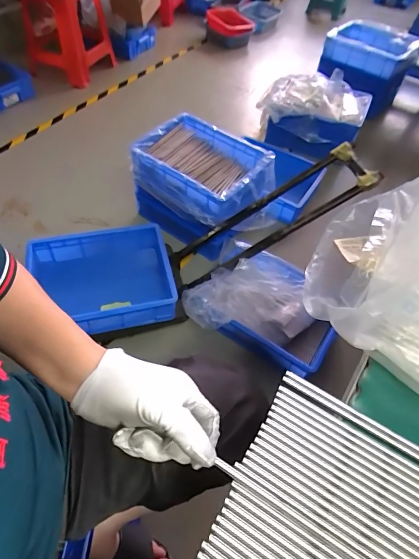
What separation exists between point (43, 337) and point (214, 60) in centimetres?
214.2

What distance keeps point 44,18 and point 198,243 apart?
1328mm

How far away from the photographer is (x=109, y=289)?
1.145 m

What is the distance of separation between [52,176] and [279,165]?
39.97 inches

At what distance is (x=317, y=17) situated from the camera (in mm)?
2108

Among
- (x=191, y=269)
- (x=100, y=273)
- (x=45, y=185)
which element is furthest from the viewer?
(x=45, y=185)

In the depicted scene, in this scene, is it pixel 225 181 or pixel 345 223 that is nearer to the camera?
pixel 345 223

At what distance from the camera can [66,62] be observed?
1644mm

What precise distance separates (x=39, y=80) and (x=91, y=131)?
0.432m

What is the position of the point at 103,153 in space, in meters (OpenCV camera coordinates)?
(-0.507, -0.603, 1.671)

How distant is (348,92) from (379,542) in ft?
5.680

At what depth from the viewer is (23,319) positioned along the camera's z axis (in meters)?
0.312

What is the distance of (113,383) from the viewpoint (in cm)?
27.1

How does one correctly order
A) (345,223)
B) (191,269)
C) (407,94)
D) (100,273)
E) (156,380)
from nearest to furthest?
1. (156,380)
2. (345,223)
3. (100,273)
4. (191,269)
5. (407,94)

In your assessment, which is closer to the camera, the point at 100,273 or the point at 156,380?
the point at 156,380

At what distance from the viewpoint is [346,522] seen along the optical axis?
10.95 inches

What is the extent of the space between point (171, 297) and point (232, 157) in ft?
1.900

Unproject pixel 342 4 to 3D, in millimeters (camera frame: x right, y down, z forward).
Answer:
(831, -1729, 2225)

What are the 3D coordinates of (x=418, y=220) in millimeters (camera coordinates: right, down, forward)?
(170, -49, 304)

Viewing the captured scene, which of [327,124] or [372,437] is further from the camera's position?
[327,124]

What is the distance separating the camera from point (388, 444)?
1.021 feet

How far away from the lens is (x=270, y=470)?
29.2cm

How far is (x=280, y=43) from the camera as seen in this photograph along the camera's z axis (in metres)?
2.067
